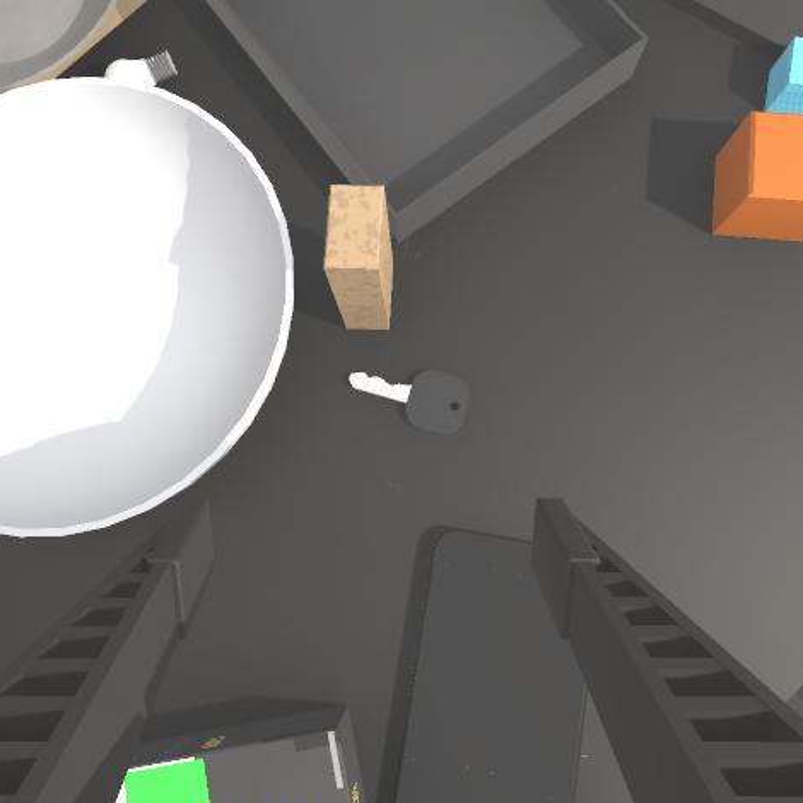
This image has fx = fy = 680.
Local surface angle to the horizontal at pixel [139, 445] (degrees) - 31 degrees
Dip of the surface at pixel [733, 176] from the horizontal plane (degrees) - 90 degrees
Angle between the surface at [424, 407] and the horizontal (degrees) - 0 degrees
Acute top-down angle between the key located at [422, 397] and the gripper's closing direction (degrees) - 17 degrees
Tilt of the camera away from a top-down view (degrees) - 11 degrees
